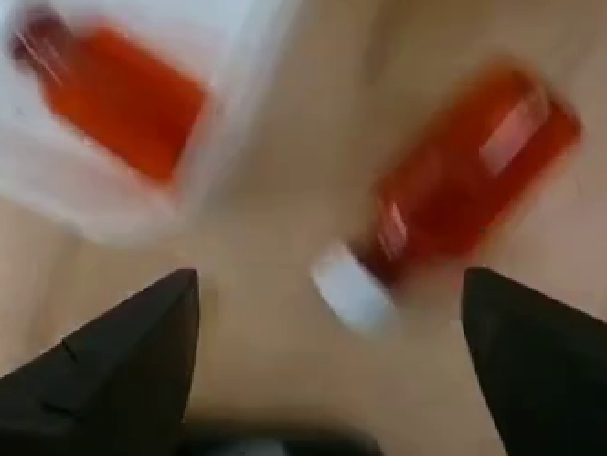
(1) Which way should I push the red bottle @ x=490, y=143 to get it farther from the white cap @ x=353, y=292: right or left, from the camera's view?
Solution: right
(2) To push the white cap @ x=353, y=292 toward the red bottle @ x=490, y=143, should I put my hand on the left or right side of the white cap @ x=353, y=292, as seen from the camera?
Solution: left
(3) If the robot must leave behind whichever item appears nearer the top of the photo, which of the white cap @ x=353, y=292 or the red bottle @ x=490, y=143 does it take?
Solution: the white cap
